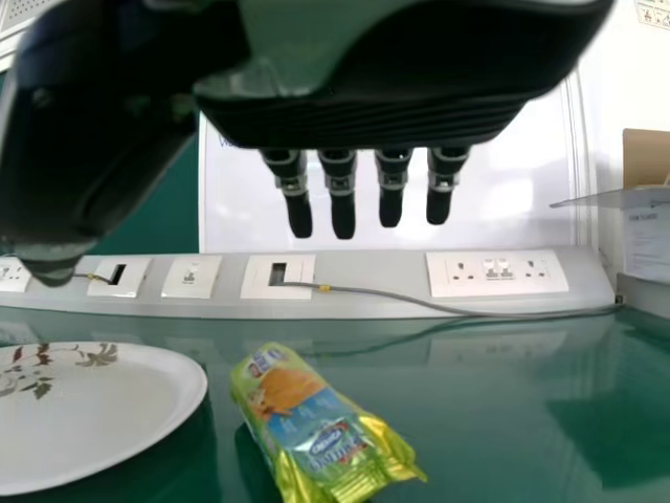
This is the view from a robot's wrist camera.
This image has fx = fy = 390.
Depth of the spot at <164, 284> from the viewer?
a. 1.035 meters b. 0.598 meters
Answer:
b.
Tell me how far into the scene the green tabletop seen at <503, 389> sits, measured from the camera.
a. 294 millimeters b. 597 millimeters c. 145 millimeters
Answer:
a.
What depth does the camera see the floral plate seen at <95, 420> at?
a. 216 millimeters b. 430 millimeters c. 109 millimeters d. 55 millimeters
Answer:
a.
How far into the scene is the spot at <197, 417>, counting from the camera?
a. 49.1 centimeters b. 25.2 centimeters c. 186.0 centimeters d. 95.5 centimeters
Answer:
b.
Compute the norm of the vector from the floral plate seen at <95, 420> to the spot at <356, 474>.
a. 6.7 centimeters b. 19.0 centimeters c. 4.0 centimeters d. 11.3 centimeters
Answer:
b.
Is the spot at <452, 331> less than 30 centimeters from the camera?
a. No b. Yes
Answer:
a.
